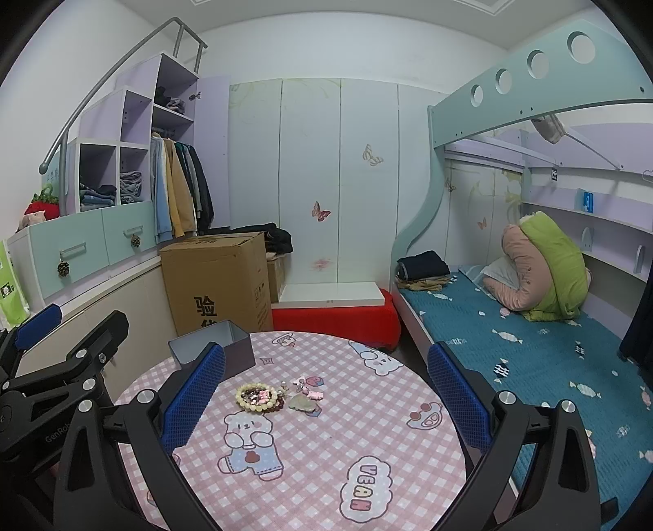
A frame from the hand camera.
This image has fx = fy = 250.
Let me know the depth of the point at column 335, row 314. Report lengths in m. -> ~1.456 meters
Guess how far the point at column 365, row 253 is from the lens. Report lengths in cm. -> ~173.0 centimeters
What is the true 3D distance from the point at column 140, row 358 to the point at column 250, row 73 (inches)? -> ~73.7 inches
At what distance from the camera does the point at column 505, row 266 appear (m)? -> ~1.294 meters
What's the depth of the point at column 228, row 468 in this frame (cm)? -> ~23.4 centimeters
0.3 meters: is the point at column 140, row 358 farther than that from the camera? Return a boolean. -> true
